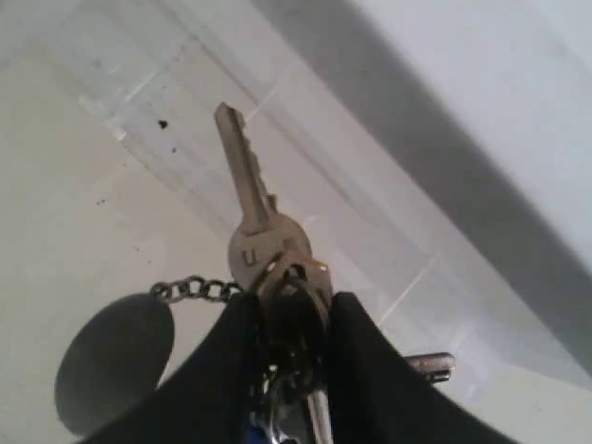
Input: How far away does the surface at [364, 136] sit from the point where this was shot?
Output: 30.0 centimeters
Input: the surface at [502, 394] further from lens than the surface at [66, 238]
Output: yes
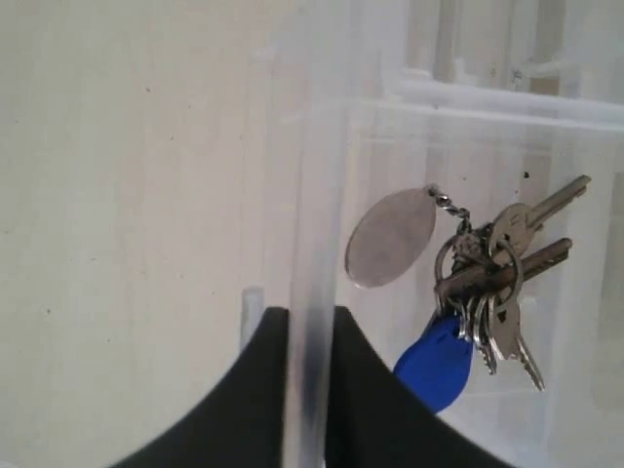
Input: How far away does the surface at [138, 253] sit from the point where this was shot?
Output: 28.2 centimeters
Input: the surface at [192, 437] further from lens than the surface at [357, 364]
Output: no
